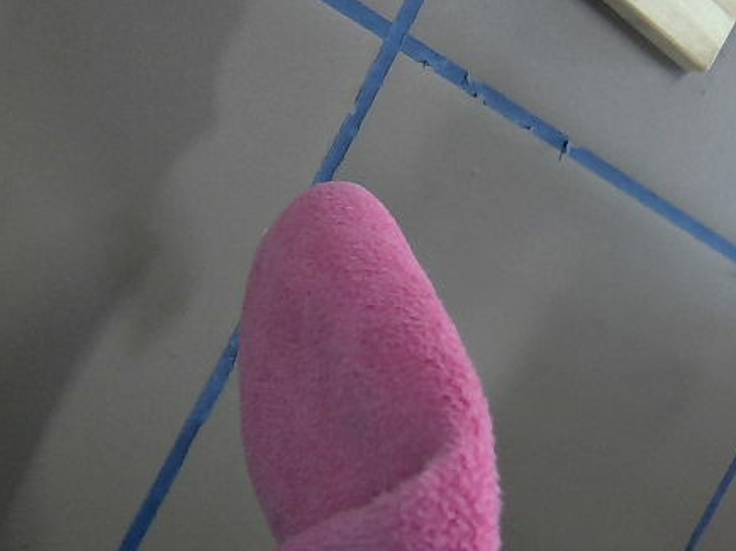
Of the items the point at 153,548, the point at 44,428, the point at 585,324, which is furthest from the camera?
the point at 585,324

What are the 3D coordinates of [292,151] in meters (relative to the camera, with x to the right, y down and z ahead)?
(-0.039, -0.065, 0.413)

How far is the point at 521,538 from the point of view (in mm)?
533

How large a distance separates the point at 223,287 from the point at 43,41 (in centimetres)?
14.5

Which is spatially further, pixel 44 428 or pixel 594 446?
pixel 594 446

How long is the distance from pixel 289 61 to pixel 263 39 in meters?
0.02

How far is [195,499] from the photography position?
1.455 ft

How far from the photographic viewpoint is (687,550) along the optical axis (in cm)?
59.2

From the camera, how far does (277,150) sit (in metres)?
0.41

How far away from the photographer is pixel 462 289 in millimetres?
470

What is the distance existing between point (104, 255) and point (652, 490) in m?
0.41

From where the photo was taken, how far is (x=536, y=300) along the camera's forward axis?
0.49m

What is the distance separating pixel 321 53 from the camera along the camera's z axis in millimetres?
406

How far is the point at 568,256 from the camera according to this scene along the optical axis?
19.29 inches

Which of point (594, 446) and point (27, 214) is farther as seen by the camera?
point (594, 446)

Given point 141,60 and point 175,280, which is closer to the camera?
point 141,60

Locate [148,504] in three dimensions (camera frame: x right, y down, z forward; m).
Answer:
(-0.119, 0.124, 0.435)

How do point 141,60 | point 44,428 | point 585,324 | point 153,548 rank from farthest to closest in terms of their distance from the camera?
point 585,324 > point 153,548 > point 44,428 > point 141,60

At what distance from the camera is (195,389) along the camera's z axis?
1.404 ft

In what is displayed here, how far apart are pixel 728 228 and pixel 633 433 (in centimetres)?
15.5

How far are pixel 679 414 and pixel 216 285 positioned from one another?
34.3 centimetres

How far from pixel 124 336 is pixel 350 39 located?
0.630 feet

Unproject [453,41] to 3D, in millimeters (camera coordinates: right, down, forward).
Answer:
(47, -128, 429)
